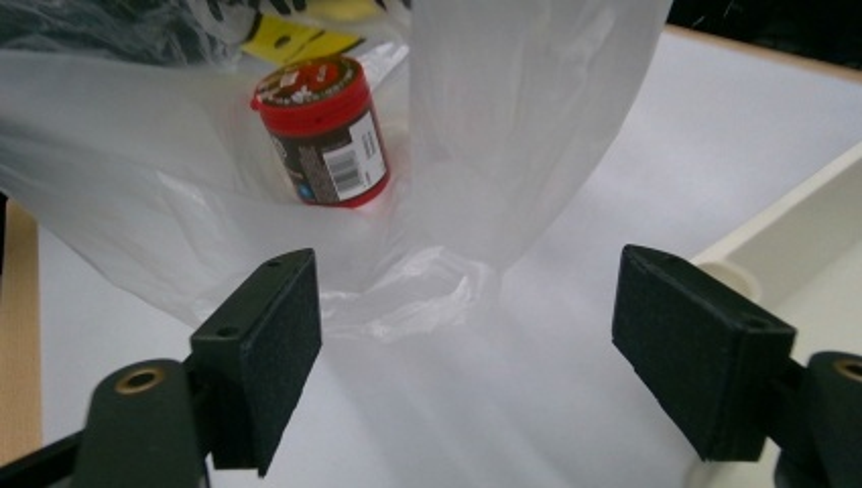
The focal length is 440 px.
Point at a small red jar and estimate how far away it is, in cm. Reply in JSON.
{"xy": [326, 131], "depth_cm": 25.0}
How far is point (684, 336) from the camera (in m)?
0.078
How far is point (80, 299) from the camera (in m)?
0.265
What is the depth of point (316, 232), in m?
0.274
